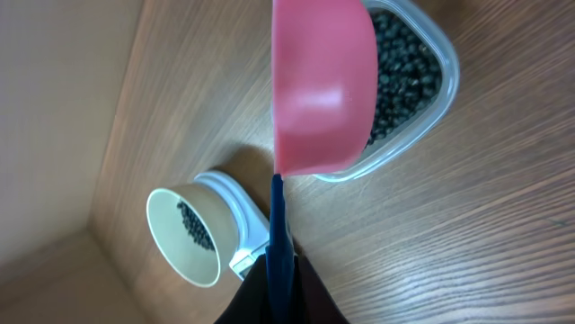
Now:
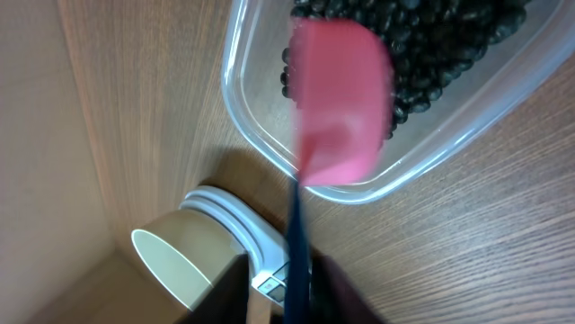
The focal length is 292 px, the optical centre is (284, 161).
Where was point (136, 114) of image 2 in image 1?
[173, 104]
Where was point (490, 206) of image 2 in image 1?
[413, 210]
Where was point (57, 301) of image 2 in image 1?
[17, 263]
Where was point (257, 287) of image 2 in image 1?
[233, 266]
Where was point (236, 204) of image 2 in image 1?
[238, 189]
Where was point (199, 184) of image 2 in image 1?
[210, 168]
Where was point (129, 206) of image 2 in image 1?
[128, 182]
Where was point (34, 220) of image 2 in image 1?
[41, 174]
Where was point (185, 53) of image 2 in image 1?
[235, 71]
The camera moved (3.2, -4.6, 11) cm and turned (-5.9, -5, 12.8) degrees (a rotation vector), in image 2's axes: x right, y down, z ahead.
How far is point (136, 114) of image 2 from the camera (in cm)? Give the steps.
Match in image 1: (173, 104)
Lens distortion: small
With the camera's turn undone = (173, 104) rotated by (5.9, 5, -12.8) degrees = (186, 98)
Parallax in x = 186 - 136 = 50 px
Pixels from centre = 186 - 284 = -98 px
Depth = (focal length · move right - pixels from centre · move ahead) / parallax = (292 · 3.2 - (-98) · 11) / 50 = (934.4 - (-1078)) / 50 = 2012.4 / 50 = 40.2 cm
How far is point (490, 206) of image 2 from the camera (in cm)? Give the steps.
Match in image 1: (413, 210)
Lens distortion: small
With the camera's turn undone = (413, 210) rotated by (5.9, 5, -12.8) degrees = (448, 148)
Parallax in y = 148 - 206 = -58 px
Pixels from centre = 148 - 161 = -13 px
Depth = (focal length · move down - pixels from centre · move ahead) / parallax = (292 · (-4.6) - (-13) · 11) / (-58) = (-1343.2 - (-143)) / (-58) = -1200.2 / (-58) = 20.7 cm
